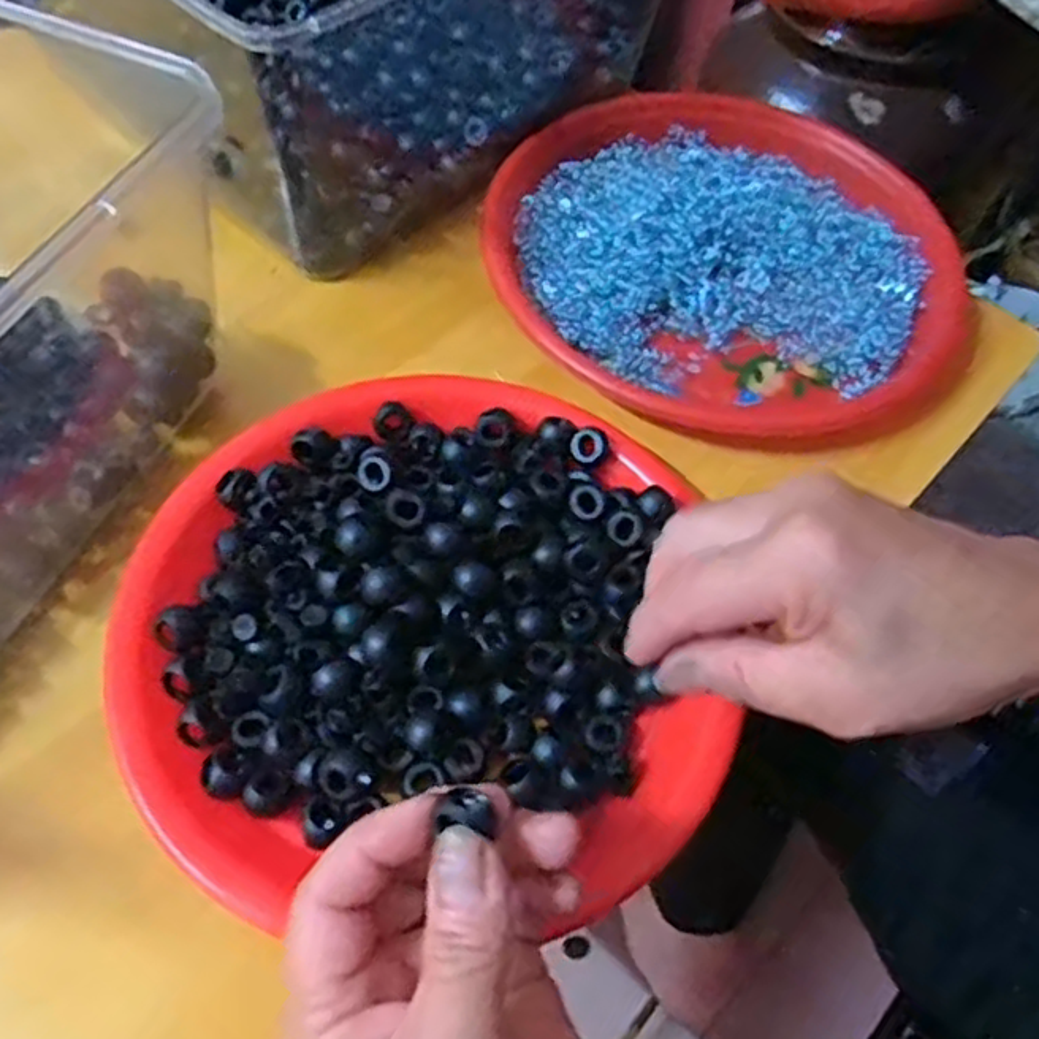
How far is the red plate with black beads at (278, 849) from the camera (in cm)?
34.6
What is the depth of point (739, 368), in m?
0.46
